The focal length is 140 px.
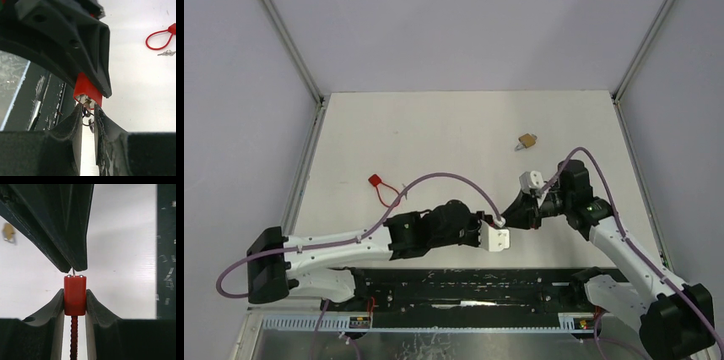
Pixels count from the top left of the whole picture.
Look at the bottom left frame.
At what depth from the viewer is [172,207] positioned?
278 millimetres

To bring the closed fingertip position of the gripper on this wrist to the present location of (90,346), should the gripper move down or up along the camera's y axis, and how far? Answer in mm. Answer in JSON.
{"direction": "down", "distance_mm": 27}

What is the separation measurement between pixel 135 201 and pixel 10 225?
40.1 centimetres

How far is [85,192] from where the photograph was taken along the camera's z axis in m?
0.108

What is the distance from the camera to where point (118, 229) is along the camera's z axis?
306 mm

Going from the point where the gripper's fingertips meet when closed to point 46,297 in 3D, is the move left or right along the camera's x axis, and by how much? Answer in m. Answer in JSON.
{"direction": "left", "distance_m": 0.100}

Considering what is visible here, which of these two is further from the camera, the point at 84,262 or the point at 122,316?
the point at 122,316

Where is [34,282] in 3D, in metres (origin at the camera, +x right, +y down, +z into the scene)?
(-0.160, 0.030, 0.414)

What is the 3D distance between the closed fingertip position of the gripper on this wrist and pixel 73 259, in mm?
49

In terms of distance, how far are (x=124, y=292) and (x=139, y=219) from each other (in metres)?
0.148

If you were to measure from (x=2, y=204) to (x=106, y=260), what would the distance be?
24.7 centimetres

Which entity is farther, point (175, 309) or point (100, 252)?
point (100, 252)

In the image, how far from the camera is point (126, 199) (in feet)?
0.989

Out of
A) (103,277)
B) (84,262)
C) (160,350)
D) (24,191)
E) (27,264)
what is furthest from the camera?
(27,264)

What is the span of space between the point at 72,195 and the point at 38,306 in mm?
363

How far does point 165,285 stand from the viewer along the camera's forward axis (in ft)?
0.902

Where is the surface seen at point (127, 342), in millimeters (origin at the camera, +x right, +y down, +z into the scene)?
(10, 18, 36)

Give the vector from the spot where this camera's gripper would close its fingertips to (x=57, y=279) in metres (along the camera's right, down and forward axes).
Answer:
(-0.068, -0.001, 0.226)

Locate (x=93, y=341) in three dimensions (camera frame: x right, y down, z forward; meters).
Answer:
(0.003, 0.036, 0.072)

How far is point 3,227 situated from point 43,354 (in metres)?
0.568

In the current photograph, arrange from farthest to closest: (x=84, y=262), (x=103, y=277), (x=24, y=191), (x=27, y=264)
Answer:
1. (x=27, y=264)
2. (x=103, y=277)
3. (x=84, y=262)
4. (x=24, y=191)

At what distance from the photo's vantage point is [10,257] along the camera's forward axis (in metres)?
0.473

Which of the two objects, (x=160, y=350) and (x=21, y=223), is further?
(x=21, y=223)

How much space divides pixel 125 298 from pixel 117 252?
0.095 metres

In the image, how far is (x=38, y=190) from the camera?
76 mm

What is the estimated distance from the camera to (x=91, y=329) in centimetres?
8.3

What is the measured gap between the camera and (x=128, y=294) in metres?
0.289
